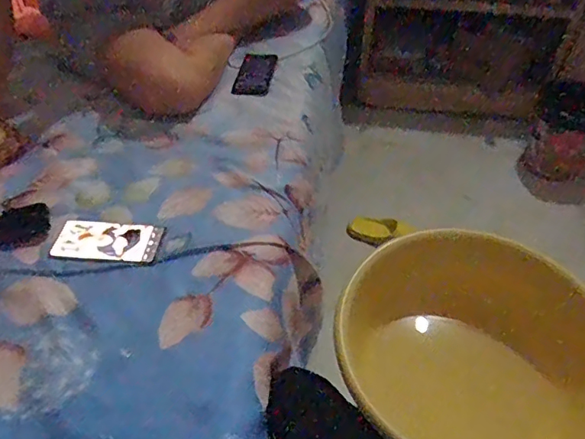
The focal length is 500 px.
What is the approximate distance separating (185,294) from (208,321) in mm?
53

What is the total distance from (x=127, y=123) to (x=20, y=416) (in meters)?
0.596

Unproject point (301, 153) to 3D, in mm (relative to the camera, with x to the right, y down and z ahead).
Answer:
(17, -128, 979)

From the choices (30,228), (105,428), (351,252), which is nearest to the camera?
(105,428)

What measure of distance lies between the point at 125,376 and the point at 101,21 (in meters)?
0.785

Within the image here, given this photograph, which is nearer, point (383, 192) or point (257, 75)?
point (257, 75)

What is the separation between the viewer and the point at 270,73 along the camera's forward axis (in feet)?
3.682

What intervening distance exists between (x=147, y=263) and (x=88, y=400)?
0.684 feet

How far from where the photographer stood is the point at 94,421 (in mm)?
579

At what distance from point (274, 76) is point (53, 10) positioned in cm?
47.7

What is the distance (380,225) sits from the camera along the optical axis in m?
1.497

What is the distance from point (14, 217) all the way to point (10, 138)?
0.207 metres

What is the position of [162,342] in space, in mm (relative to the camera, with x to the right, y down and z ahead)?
(-169, 159, 653)

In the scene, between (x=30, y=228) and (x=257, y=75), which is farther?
(x=257, y=75)

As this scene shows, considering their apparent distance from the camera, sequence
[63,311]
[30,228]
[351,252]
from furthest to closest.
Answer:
[351,252] → [30,228] → [63,311]

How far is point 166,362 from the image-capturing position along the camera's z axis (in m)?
0.636

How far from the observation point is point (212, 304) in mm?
689

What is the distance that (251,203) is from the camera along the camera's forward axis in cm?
82.4

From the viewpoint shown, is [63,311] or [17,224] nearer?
[63,311]

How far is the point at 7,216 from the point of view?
2.655 feet

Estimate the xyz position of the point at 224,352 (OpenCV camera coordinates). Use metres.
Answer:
(-0.087, 0.170, 0.649)

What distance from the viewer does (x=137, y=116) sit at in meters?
1.019

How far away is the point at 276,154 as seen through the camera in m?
0.921
